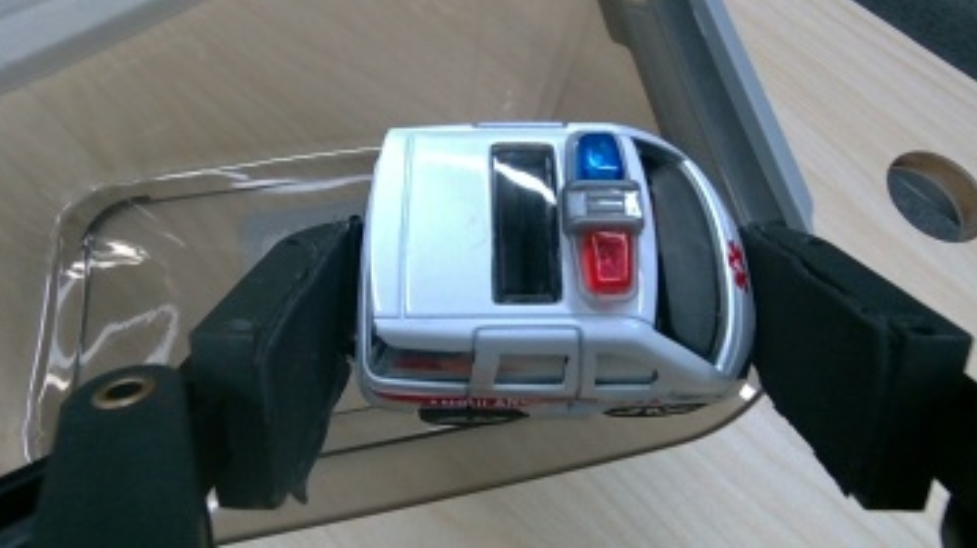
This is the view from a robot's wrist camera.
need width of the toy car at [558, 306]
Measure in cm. 5.6cm
